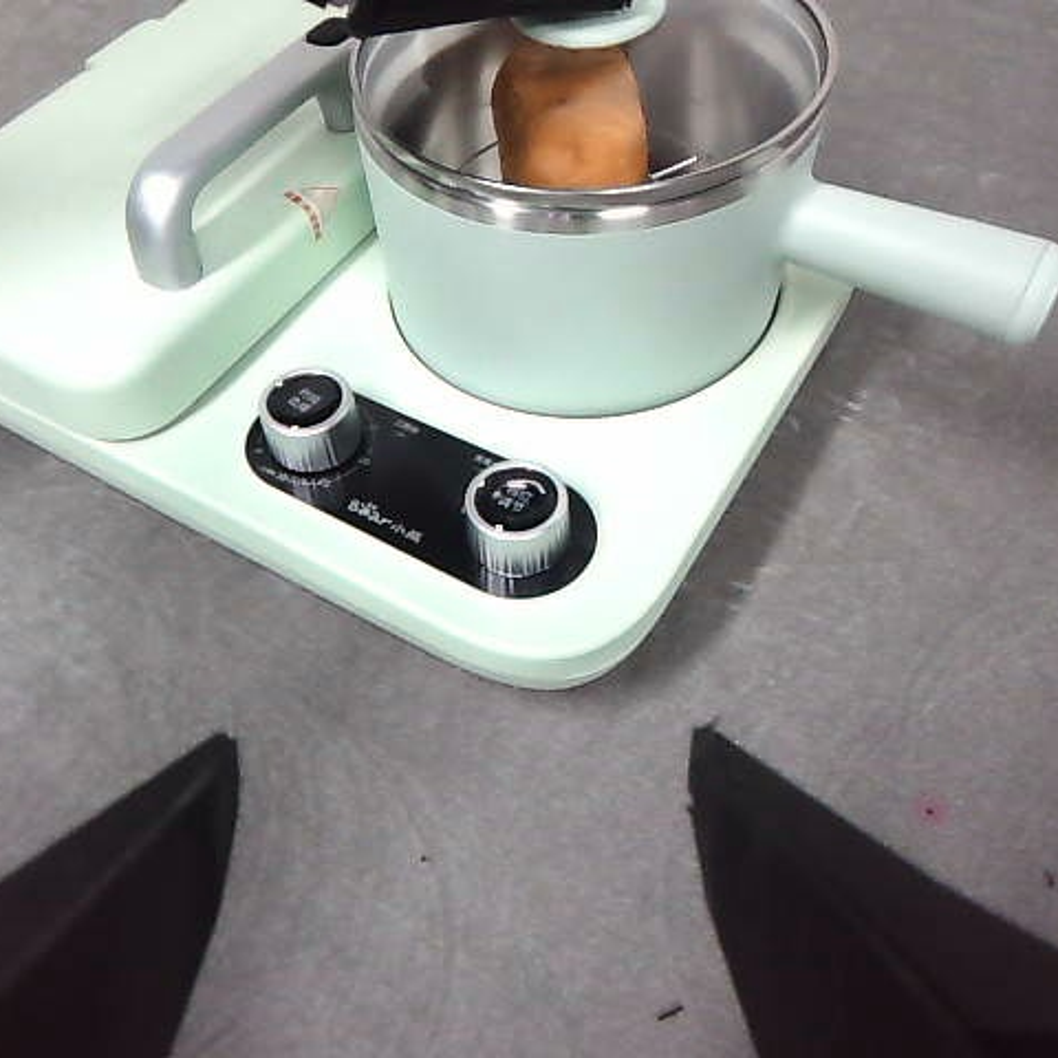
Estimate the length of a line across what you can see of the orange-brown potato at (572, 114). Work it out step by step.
True size ≈ 5.2 cm
Opposite edges: (494, 114), (642, 114)
Size in the image = 642 - 494 = 148 px
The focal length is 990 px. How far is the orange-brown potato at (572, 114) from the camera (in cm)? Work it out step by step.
Depth = focal length × true size / size in the image = 990 × 5.2 / 148 = 34.8 cm
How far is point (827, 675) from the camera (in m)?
0.349
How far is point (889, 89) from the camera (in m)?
0.558
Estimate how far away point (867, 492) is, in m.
0.394
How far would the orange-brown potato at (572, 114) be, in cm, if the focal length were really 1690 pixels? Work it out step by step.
Depth = focal length × true size / size in the image = 1690 × 5.2 / 148 = 59.4 cm
